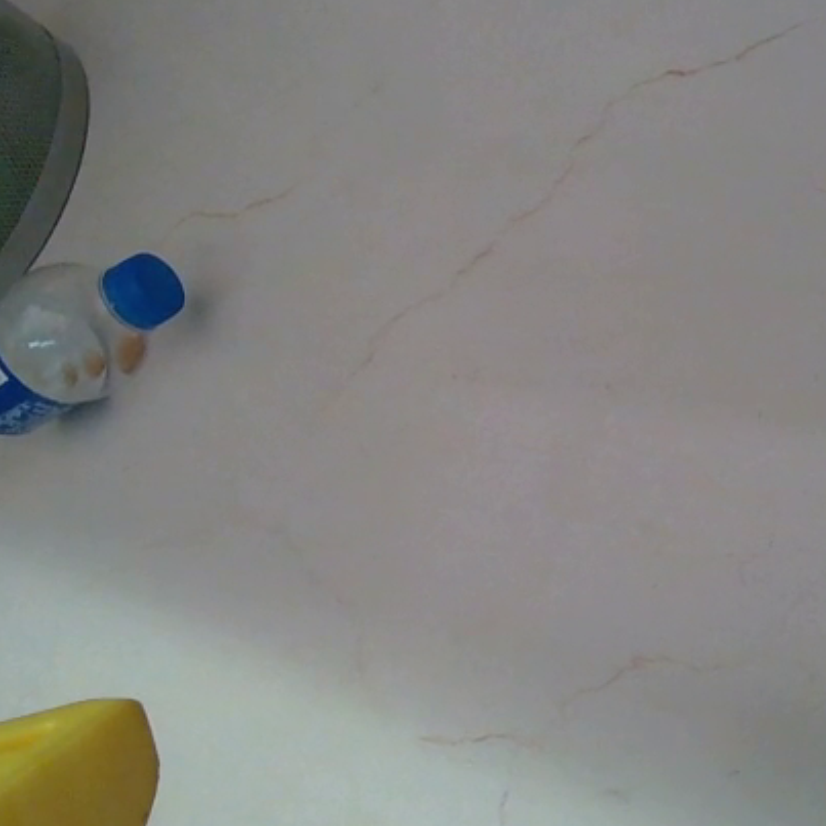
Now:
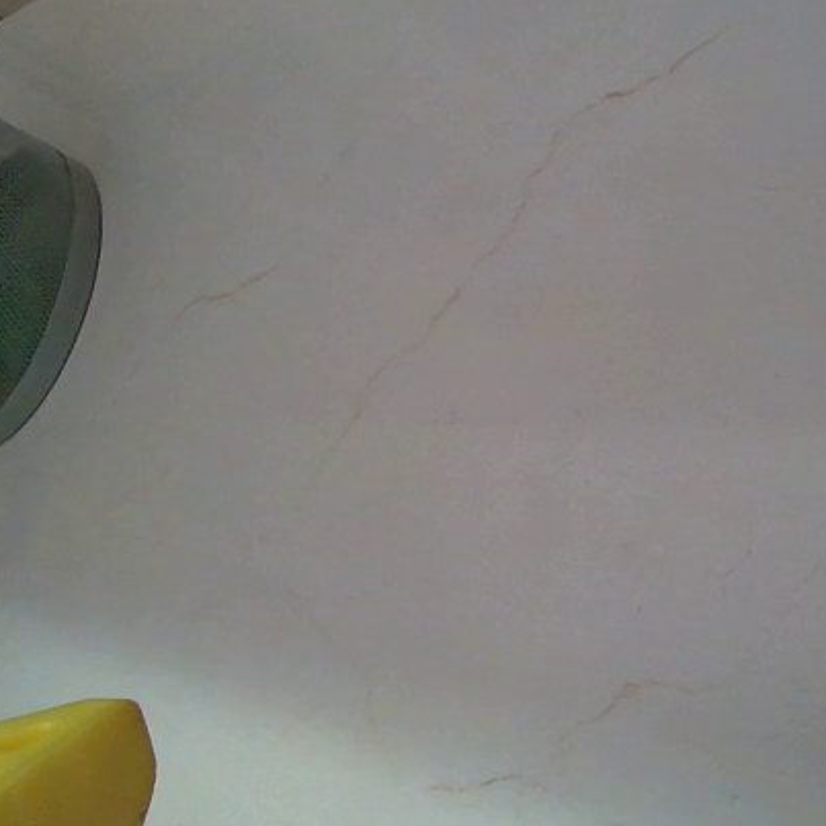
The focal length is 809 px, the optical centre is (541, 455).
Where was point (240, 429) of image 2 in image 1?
[236, 356]
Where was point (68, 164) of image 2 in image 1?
[52, 45]
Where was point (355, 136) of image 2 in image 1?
[389, 68]
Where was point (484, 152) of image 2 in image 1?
[531, 108]
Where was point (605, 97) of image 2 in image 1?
[667, 72]
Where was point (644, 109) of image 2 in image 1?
[707, 92]
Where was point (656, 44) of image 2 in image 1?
[726, 27]
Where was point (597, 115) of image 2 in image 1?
[656, 90]
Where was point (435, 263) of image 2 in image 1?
[468, 214]
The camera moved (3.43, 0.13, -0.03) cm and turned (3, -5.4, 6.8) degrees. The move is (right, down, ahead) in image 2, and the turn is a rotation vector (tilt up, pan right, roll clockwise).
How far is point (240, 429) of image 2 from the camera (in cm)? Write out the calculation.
Same point in image 1: (236, 356)
Lens distortion: small
Corrected for the turn = (236, 356) rotated by (-3, 5.4, -6.8) degrees = (315, 432)
Shift in x = 315 - 240 = 75 px
Pixels from centre = 315 - 541 = -226 px
Depth = (focal length * move right - pixels from centre * move ahead) / shift = (809 * 3.43 - (-226) * (-0.03)) / 75 = (2774.87 - 6.78) / 75 = 2768.09 / 75 = 36.9 cm
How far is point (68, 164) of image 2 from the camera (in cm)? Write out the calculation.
Same point in image 1: (52, 45)
Lens distortion: small
Corrected for the turn = (52, 45) rotated by (-3, 5.4, -6.8) degrees = (121, 168)
Shift in x = 121 - 68 = 53 px
Pixels from centre = 121 - 541 = -420 px
Depth = (focal length * move right - pixels from centre * move ahead) / shift = (809 * 3.43 - (-420) * (-0.03)) / 53 = (2774.87 - 12.6) / 53 = 2762.27 / 53 = 52.1 cm
